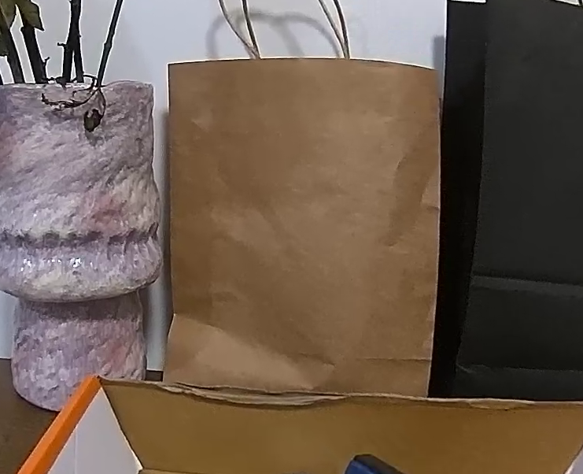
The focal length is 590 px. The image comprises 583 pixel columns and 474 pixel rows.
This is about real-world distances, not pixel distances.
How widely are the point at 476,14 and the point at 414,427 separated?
0.279 m

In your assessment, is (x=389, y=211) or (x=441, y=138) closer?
(x=389, y=211)

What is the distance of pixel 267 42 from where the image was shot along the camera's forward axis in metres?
0.464

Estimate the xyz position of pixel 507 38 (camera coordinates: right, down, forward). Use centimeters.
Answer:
(15.2, -13.6, 36.8)

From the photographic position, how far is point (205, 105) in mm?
433

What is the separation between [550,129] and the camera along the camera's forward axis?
37.7 cm

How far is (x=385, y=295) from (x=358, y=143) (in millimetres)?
110

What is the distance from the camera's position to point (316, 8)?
0.460 meters

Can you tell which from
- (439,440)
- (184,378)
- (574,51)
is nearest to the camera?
(439,440)

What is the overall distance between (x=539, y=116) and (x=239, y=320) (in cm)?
26.6

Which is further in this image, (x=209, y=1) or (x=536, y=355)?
(x=209, y=1)

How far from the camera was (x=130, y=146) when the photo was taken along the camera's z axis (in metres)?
0.381

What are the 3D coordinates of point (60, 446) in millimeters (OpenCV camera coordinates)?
(-105, 97, 244)

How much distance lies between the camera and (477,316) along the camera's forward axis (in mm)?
393

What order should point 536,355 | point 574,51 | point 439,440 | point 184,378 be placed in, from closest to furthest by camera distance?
point 439,440
point 574,51
point 536,355
point 184,378

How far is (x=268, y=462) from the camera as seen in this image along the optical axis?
0.332 meters

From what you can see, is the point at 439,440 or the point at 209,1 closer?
the point at 439,440

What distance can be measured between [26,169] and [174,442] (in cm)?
19.6

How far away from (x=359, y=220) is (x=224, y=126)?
12.0 cm

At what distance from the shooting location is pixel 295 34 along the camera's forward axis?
0.464 meters

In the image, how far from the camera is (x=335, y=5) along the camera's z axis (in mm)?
445

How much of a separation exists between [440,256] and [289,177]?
132 millimetres

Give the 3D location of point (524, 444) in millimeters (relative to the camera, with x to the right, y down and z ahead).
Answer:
(152, 122, 334)
